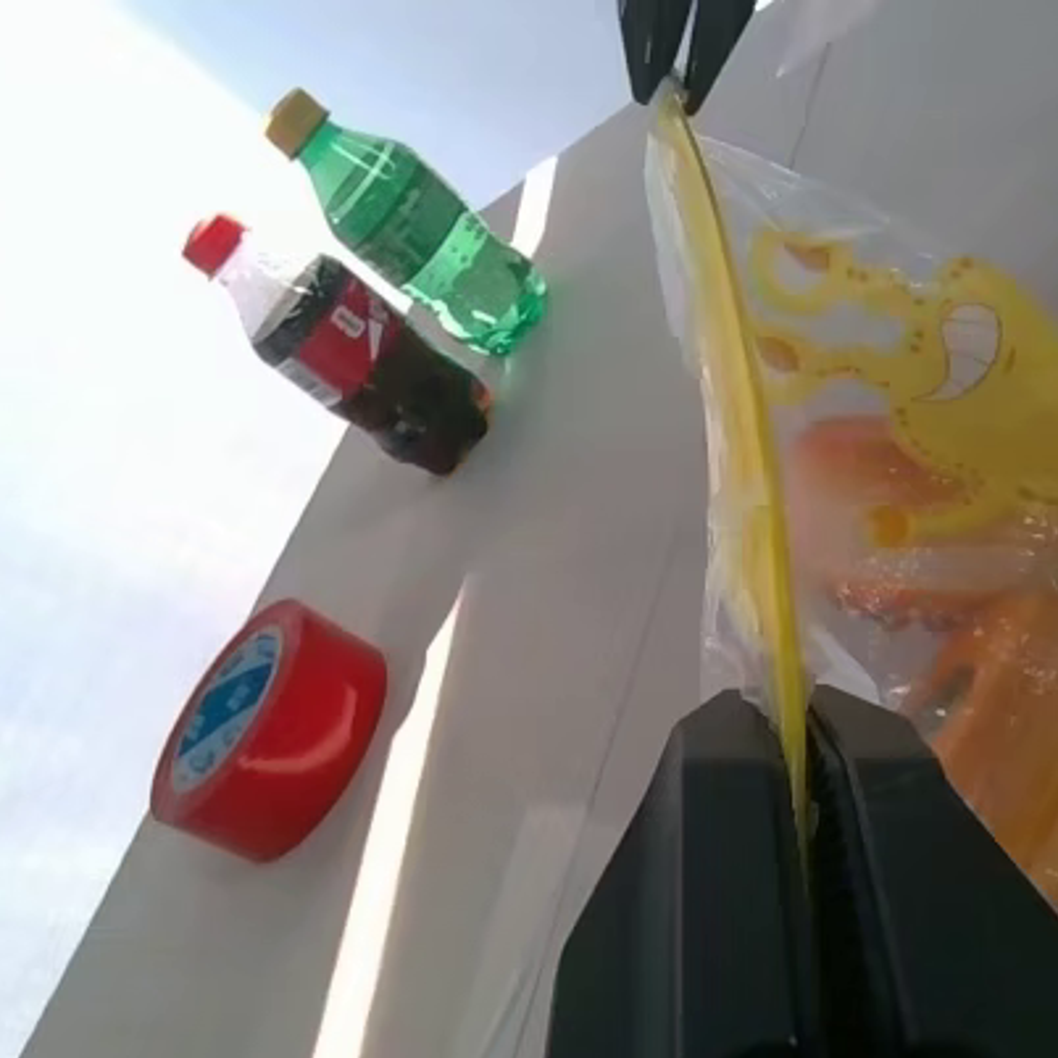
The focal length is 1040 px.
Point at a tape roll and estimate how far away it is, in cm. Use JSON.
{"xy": [272, 735], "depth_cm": 43.0}
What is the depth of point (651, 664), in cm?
33.4
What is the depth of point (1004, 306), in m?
0.19
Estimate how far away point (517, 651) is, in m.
0.40
